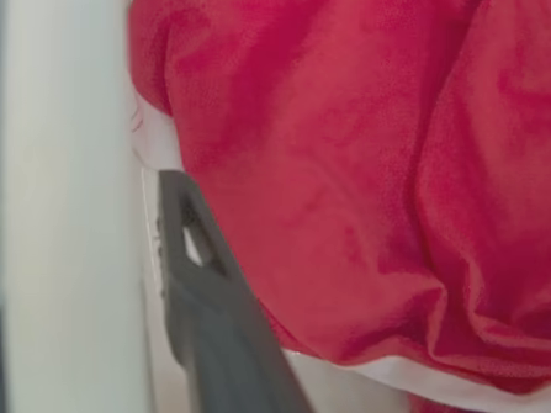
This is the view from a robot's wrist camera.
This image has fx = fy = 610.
pixel (x=277, y=255) depth from viewpoint (centimeters) = 19
pixel (x=207, y=74) distance from lens (centimeters) = 18
depth at pixel (x=480, y=326) (centimeters) = 19
pixel (x=381, y=139) depth (centimeters) = 19
pixel (x=413, y=44) z distance from camera (centimeters) = 19
